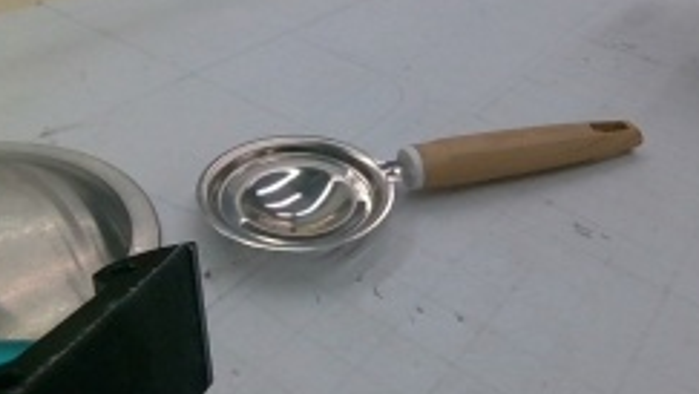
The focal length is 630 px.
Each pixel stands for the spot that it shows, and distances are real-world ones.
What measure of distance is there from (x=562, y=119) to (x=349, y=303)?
170 millimetres

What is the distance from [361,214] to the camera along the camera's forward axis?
0.24 meters

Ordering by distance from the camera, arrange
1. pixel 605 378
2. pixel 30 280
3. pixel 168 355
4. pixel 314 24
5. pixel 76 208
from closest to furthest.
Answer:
pixel 168 355, pixel 605 378, pixel 30 280, pixel 76 208, pixel 314 24

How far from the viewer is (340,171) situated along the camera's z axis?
0.853ft

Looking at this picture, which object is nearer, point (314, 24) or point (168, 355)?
point (168, 355)

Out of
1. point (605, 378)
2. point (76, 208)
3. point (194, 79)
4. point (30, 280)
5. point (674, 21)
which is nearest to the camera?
point (605, 378)

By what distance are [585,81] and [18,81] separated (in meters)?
0.30

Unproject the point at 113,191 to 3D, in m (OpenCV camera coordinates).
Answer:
(-0.091, -0.002, 0.260)

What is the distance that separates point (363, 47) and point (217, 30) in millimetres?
86

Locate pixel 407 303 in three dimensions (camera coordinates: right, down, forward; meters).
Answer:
(0.020, 0.037, 0.216)

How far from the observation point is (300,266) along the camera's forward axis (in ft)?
0.76

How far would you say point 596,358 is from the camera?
0.648 ft

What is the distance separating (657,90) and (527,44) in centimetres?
8.4

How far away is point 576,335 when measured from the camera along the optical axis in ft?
0.67

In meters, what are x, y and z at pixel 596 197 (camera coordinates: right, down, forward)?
(0.110, 0.000, 0.268)

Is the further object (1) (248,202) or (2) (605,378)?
(1) (248,202)

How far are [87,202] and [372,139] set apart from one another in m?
0.12

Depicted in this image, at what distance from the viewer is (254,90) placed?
0.33 m

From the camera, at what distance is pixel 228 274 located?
226 mm

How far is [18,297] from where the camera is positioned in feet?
0.70

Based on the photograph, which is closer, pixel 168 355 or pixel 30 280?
pixel 168 355

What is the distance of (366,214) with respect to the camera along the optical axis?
241 millimetres

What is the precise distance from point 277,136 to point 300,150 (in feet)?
0.04
